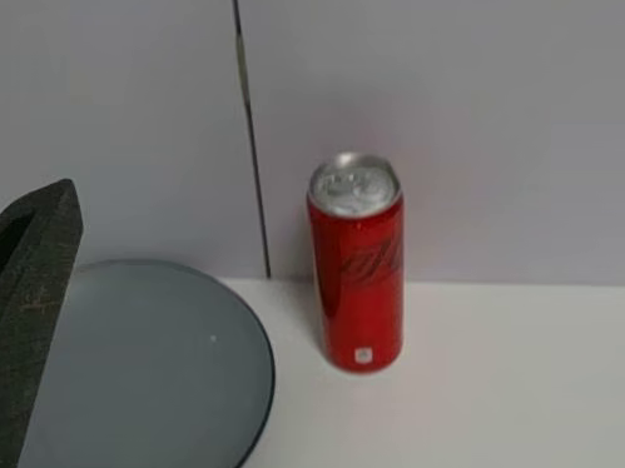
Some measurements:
How far apart are the plate at (147, 398) and the can at (357, 263) in real space, point to point? Give it in cm. Round it. Answer: 18 cm
please estimate depth for pixel (497, 224)
Give it in cm. Round it. Answer: 57 cm
At what distance from the camera does the can at (357, 263) appear? Give it in cm. Round it. Answer: 48 cm
How far off is the plate at (147, 398) from whoever took this picture? Give it in cm. Round it. Answer: 55 cm
Depth to pixel (214, 284), please. Give it in cm. Round it. Answer: 60 cm
Checking: how far is pixel (418, 328) from pixel (521, 347)? Give it in cm. Round it. Answer: 7 cm
